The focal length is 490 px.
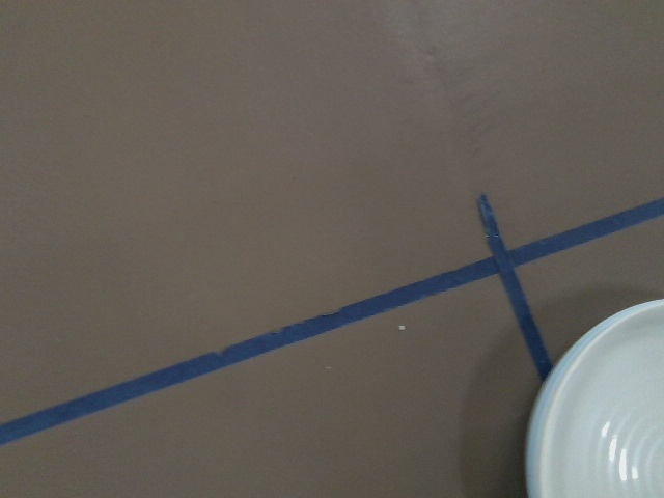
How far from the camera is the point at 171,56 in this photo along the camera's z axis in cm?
28.2

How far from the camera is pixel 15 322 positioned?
26.1 centimetres

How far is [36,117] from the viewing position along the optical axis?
273 mm

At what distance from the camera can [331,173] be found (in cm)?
27.9

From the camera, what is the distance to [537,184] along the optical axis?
11.27 inches

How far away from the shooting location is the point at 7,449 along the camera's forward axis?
0.253 metres

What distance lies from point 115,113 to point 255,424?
0.190 m

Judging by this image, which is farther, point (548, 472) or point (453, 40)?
point (453, 40)

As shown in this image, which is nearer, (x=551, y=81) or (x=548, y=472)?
(x=548, y=472)

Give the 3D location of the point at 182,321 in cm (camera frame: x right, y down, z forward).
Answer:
(-8.1, 3.4, 26.5)

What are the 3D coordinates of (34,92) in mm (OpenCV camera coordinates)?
(-167, -93, 275)

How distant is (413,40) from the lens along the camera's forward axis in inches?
11.51

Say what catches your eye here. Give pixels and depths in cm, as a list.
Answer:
- plate (606, 415): 26.2 cm

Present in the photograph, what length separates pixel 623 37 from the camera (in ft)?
0.989

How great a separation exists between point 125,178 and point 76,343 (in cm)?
9.3

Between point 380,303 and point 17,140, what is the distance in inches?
8.72

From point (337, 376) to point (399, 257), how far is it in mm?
74
